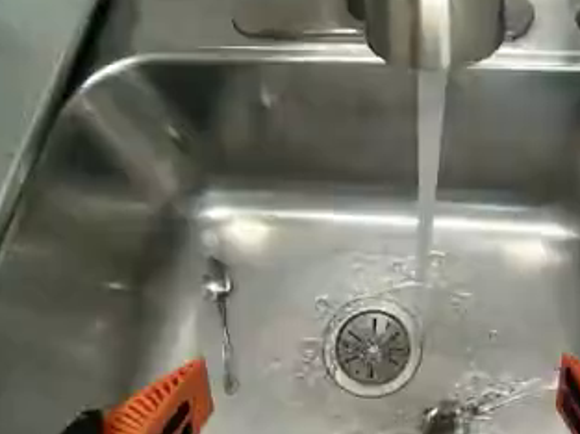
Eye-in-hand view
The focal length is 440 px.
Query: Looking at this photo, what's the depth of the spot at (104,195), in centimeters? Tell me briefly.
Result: Approximately 45.3 cm.
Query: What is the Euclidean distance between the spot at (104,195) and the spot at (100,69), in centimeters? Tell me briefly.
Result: It's about 10.9 cm.
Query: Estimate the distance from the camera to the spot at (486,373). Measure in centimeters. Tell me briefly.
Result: About 43.5 cm.
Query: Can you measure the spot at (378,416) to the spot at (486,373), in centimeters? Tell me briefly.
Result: Just about 12.7 cm.
